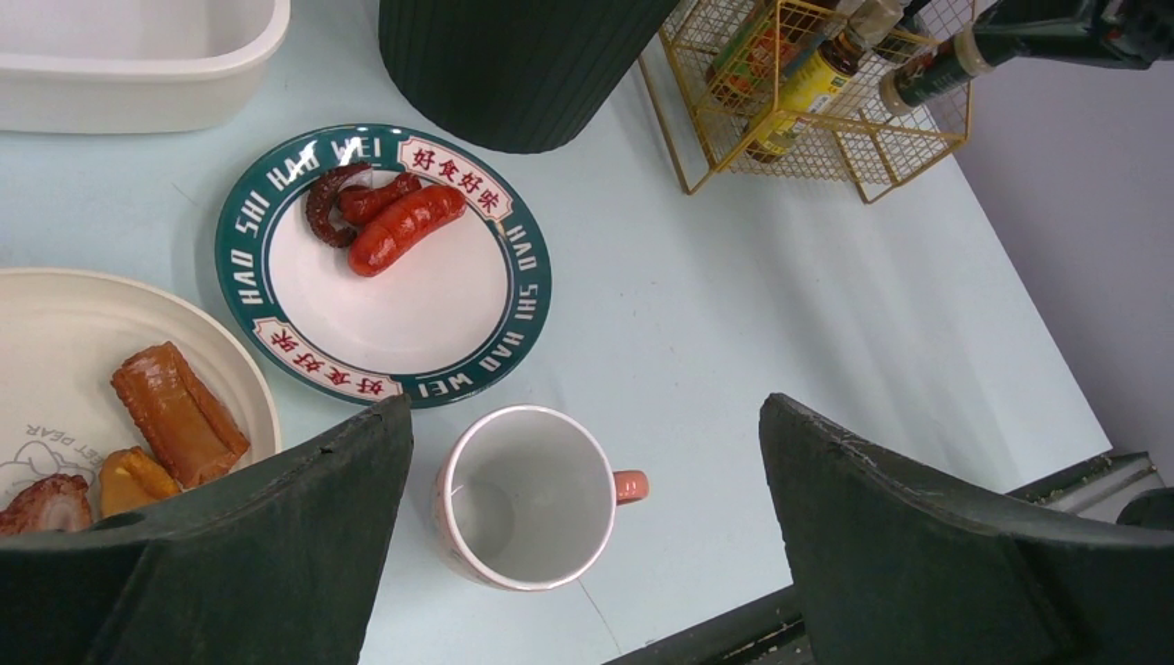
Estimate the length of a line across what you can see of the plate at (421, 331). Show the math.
True span ≈ 20.0 cm
Edges: (214, 252), (550, 276)
Span in pixels = √((550 − 214)² + (276 − 252)²) = 337 px
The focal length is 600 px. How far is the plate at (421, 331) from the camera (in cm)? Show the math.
Depth = focal length × true span ÷ span in pixels = 600 × 20.0 ÷ 337 = 35.6 cm
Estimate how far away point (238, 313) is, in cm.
31.8
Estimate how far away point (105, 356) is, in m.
0.298
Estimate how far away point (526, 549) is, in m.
0.317
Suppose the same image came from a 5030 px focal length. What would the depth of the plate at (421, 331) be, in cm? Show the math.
Depth = focal length × true span ÷ span in pixels = 5030 × 20.0 ÷ 337 = 298.5 cm
